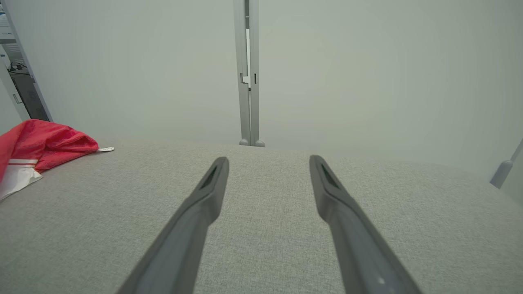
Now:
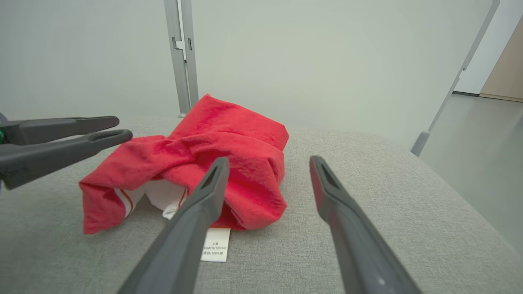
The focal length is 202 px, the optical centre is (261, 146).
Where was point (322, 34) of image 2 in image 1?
[385, 62]
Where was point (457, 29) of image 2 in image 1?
out of view
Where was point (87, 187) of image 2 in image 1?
hidden
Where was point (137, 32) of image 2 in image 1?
[211, 70]
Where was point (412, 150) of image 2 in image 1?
[491, 181]
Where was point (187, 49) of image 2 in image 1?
[252, 83]
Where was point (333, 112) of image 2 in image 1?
[396, 139]
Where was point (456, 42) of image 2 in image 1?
out of view
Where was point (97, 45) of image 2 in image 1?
[177, 81]
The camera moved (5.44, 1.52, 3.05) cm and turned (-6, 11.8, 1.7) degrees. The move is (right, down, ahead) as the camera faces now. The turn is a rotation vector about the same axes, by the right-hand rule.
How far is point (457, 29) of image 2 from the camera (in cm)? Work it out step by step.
Same point in image 1: out of view, so can't triangulate
Depth ≈ 63.5 cm
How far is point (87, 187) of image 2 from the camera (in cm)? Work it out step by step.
Same point in image 1: hidden, so can't triangulate
Depth ≈ 17.6 cm
